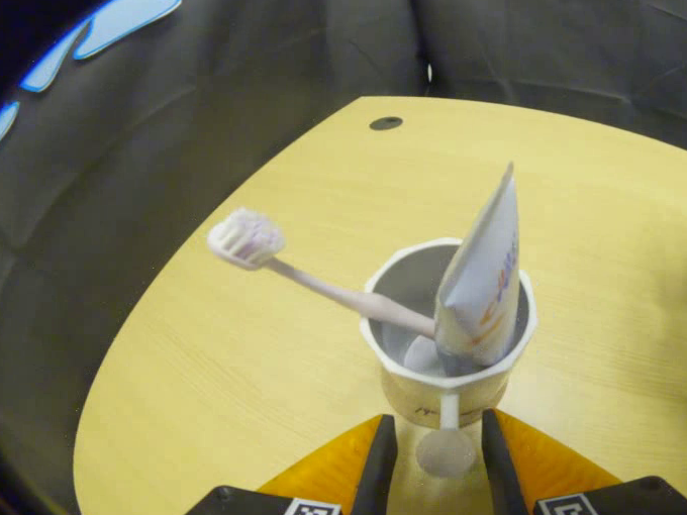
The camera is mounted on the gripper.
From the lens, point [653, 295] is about 0.190 metres away.
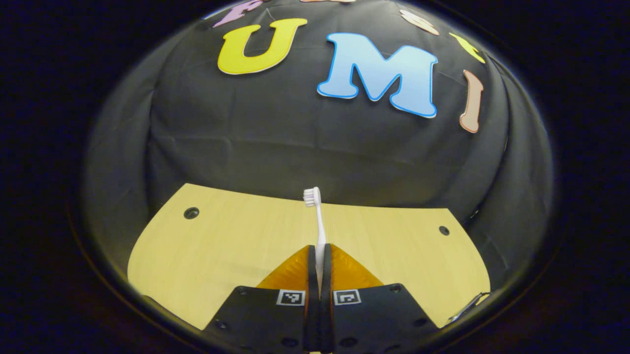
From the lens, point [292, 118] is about 0.423 metres away.
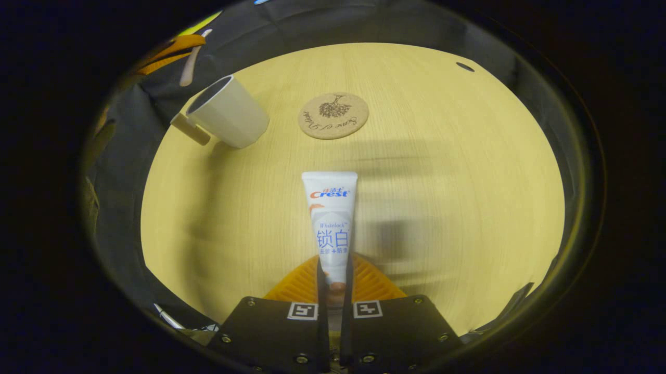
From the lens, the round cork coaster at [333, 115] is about 0.189 metres away.
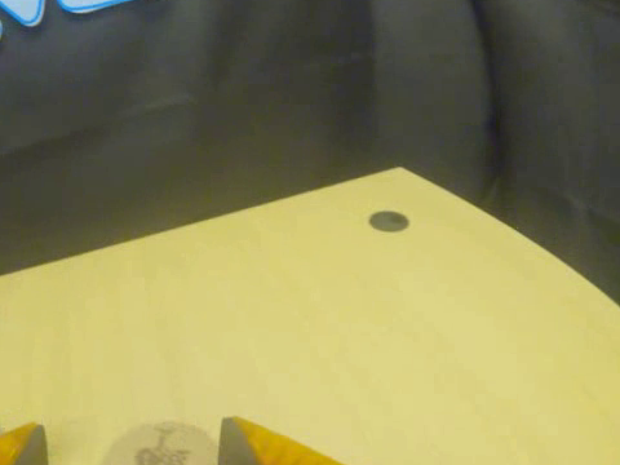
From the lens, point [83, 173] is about 0.525 metres away.
